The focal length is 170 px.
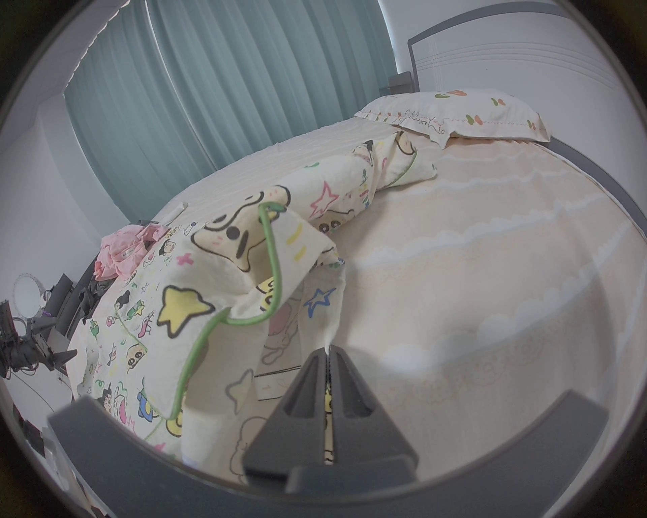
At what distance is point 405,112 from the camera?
36.1cm

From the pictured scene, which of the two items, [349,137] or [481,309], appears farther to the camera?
[349,137]

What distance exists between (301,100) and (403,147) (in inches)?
53.40

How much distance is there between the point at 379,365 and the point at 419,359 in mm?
20

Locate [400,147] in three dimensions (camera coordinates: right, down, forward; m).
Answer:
(0.082, -0.118, 0.156)

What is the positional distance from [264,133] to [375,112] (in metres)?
0.961

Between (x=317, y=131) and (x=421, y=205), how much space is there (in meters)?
0.899

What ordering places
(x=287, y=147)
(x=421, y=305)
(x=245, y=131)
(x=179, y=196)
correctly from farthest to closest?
(x=245, y=131)
(x=179, y=196)
(x=287, y=147)
(x=421, y=305)

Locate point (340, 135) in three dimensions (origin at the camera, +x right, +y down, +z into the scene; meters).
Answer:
(0.059, -0.428, 0.526)

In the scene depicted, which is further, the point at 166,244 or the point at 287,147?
the point at 287,147

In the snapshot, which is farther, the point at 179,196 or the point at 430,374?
the point at 179,196

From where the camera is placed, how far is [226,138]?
3.700ft

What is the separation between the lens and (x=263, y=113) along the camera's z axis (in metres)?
1.033

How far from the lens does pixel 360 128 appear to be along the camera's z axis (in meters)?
0.518

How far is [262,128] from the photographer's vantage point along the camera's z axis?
3.650ft

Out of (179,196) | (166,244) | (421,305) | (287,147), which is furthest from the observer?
(179,196)

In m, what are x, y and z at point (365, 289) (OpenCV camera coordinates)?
(0.028, 0.020, 0.114)

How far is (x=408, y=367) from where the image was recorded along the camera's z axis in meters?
0.074

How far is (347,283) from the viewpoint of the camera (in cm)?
12.0

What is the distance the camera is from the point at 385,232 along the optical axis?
14.5cm

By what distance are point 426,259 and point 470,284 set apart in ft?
0.112

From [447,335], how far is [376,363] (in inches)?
1.61

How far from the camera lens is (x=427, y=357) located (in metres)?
0.074
